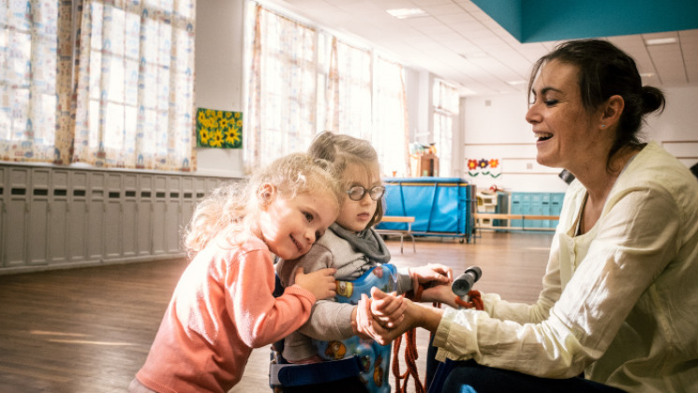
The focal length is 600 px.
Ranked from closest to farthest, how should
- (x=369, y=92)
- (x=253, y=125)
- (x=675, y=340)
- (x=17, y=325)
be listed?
1. (x=675, y=340)
2. (x=17, y=325)
3. (x=253, y=125)
4. (x=369, y=92)

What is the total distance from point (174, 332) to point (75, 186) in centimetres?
515

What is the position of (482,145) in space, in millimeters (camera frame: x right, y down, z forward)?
(3763, -1421, 16828)

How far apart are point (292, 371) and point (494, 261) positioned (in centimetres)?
615

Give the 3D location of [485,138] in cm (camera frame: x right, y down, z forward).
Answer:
(383, -163, 1677)

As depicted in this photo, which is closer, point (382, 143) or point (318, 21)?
point (318, 21)

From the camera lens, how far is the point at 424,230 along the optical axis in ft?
33.8

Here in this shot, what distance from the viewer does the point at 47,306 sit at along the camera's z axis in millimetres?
3918

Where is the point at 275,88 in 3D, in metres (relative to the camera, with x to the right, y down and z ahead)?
(-1.10, -1.62, 9.02)

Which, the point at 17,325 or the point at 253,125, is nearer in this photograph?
the point at 17,325

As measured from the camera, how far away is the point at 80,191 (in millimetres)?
5984

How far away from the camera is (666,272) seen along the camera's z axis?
1112mm

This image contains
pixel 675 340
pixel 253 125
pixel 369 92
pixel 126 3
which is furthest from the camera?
pixel 369 92

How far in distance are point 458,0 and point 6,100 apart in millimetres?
5839

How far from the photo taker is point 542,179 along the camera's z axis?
52.5 ft

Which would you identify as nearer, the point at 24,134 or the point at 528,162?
the point at 24,134

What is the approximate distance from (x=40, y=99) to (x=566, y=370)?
5.68m

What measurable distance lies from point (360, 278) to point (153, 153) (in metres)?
5.90

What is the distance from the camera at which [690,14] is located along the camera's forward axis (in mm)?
9430

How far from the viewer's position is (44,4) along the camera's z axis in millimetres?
5566

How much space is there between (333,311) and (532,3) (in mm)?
10600

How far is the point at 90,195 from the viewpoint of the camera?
6.08 metres

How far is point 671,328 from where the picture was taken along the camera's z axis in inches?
43.1
